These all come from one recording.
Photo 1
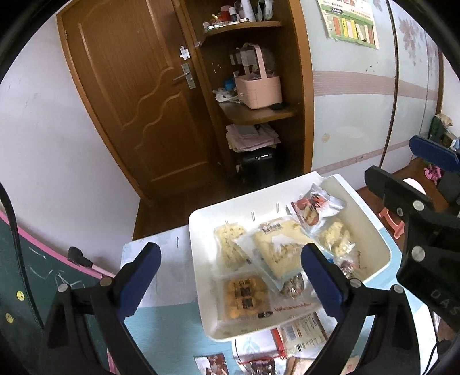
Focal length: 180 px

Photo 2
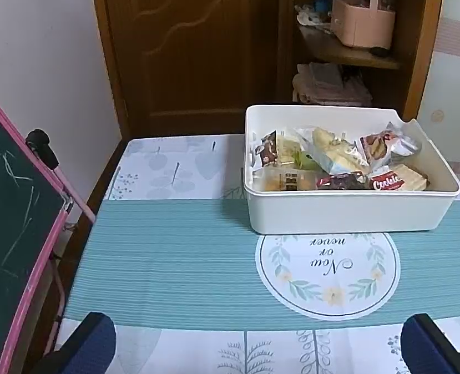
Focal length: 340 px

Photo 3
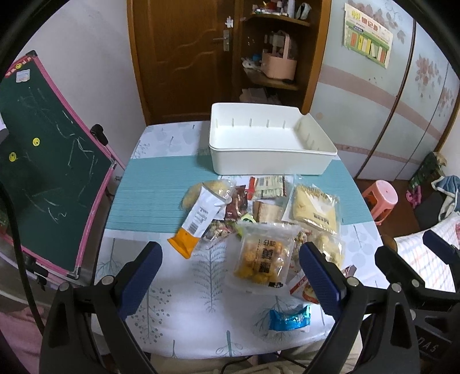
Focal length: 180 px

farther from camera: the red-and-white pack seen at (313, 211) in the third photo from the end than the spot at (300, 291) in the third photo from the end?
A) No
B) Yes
B
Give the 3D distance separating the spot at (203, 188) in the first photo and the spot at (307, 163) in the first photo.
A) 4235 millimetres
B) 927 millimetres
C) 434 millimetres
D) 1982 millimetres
B
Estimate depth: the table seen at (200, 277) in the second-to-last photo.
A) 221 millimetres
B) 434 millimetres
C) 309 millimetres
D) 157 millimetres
B
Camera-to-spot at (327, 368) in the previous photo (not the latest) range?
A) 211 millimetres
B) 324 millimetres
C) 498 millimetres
B
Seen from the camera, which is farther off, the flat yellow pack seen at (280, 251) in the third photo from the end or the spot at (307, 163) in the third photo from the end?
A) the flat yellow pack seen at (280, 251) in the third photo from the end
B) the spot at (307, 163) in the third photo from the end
B
